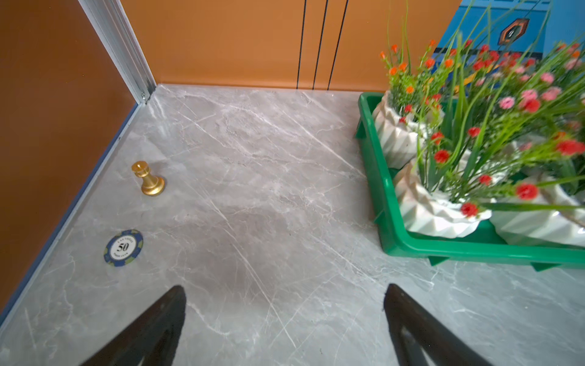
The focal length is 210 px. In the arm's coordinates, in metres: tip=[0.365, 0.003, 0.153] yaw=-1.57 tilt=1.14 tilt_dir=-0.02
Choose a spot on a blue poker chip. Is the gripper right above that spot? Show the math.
Blue poker chip: at (125, 245)
Going straight down, the gripper lands at: (278, 326)
Offset right in the picture ~ -0.182 m
Offset up in the picture ~ 0.072 m
Picture right, in the arm's axes = (cos(yaw), sin(yaw)) = (cos(-1.57), sin(-1.57)) = (0.001, -1.000)
Picture up, in the arm's axes = (-sin(yaw), cos(yaw)) = (1.000, 0.001)
Move = offset right * picture right + offset up * picture up = -0.182 * (0.001, -1.000) + 0.072 * (1.000, 0.001) = (0.072, 0.182) m
New position = tip + move = (0.365, 0.003) + (0.072, 0.182) = (0.437, 0.185) m
Length of the move = sqrt(0.072**2 + 0.182**2) = 0.196 m
Lined up (within 0.02 m)? 0.196 >= 0.02, so no
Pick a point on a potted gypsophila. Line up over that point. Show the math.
Potted gypsophila: at (448, 189)
Going straight down, the gripper lands at: (278, 326)
Offset right in the picture ~ 0.154 m
Offset up in the picture ~ 0.092 m
Picture right, in the arm's axes = (cos(yaw), sin(yaw)) = (cos(-1.57), sin(-1.57)) = (0.001, -1.000)
Picture up, in the arm's axes = (-sin(yaw), cos(yaw)) = (1.000, 0.001)
Move = offset right * picture right + offset up * picture up = 0.154 * (0.001, -1.000) + 0.092 * (1.000, 0.001) = (0.092, -0.154) m
New position = tip + move = (0.365, 0.003) + (0.092, -0.154) = (0.457, -0.151) m
Length of the move = sqrt(0.092**2 + (-0.154)**2) = 0.179 m
Already lined up (within 0.02 m)? 0.179 >= 0.02, so no
